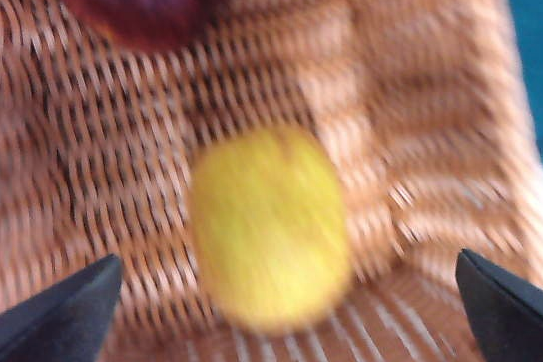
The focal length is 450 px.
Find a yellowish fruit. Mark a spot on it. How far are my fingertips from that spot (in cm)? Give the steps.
Where the fingertips would meet: at (294, 264), depth ≈ 12.3 cm
Yellowish fruit: at (269, 226), depth ≈ 14.4 cm
Ahead = object depth - fingertip depth = 14.4 - 12.3 = 2.1 cm
Right of the fingertips ≈ -0.8 cm
Down from the fingertips ≈ -0.7 cm
Distance = √(ahead² + right² + down²) = √(2.1² + (-0.8)² + (-0.7)²) = 2.4 cm
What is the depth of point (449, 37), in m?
0.153
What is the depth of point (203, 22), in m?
0.154
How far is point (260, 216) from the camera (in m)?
0.143
